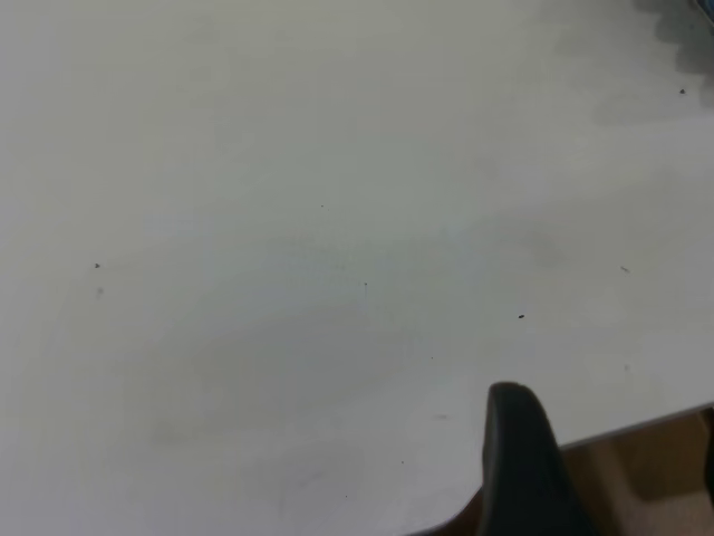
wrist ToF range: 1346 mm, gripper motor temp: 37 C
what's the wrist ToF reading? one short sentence The wrist ToF range reads 1346 mm.
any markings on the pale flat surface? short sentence It has small dark specks and a few faint smudges scattered over it.
the depth at the table seen at column 279, row 278? Tell me briefly. It's about 451mm away.
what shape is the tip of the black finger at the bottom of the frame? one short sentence The tip of the black finger is rounded.
What depth does the camera see point column 143, row 131 at? Tell me briefly. 491mm or so.
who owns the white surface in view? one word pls Unknown
